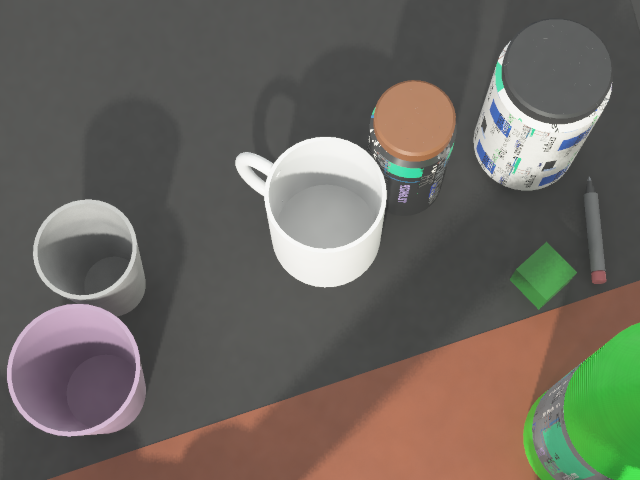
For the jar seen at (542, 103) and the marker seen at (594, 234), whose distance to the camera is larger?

marker

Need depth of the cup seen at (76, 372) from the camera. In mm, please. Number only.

867

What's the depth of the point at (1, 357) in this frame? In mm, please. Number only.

875

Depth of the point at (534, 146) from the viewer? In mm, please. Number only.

810

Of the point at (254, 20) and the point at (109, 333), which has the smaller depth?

point at (109, 333)

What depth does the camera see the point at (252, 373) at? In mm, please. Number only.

870

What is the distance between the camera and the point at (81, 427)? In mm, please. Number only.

831

